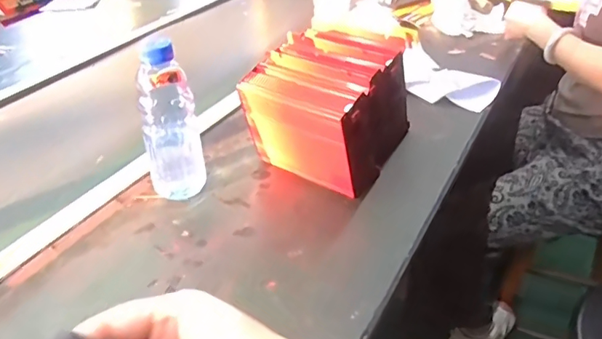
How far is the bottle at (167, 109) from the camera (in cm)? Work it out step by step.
Edges: (153, 38), (182, 200)
Real span: about 21.4 cm
Apparent span = sqrt((182 - 153)^2 + (200 - 38)^2) = 165 px
Focal length: about 520 px
Distance = focal length * real span / apparent span = 520 * 21.4 / 165 = 67.4 cm
